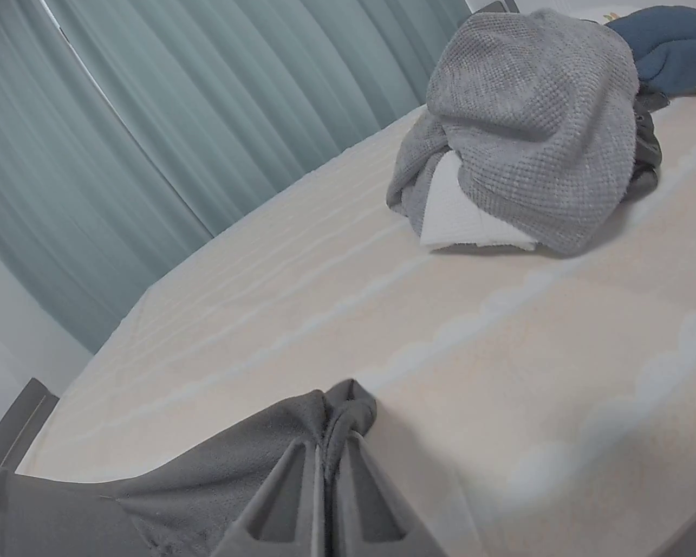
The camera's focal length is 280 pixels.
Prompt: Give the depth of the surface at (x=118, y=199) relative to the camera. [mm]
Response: 1186 mm

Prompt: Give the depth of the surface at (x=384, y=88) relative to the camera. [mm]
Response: 1135 mm

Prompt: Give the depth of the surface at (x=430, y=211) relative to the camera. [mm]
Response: 192 mm

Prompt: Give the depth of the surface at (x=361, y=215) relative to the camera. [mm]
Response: 338 mm

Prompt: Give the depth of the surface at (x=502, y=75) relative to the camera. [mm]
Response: 139 mm

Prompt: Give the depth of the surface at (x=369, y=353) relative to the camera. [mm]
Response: 157 mm

